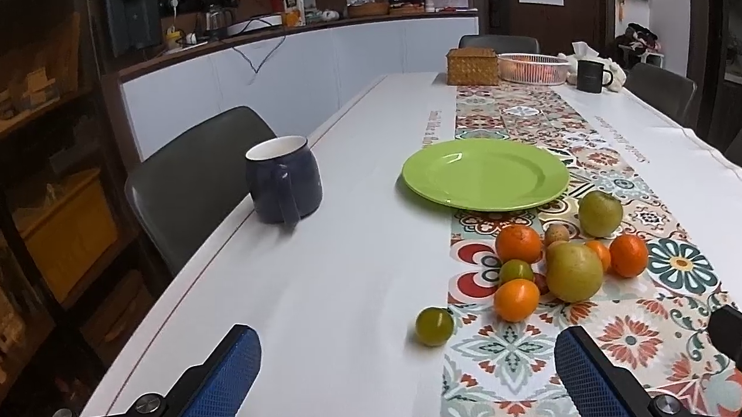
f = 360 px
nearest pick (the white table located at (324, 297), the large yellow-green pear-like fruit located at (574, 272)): large yellow-green pear-like fruit
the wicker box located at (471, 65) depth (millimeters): 996
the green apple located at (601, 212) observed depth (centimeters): 32.4
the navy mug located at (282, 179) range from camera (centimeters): 36.6
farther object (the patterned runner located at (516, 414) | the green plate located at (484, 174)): green plate
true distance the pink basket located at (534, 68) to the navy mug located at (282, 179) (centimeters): 93.6
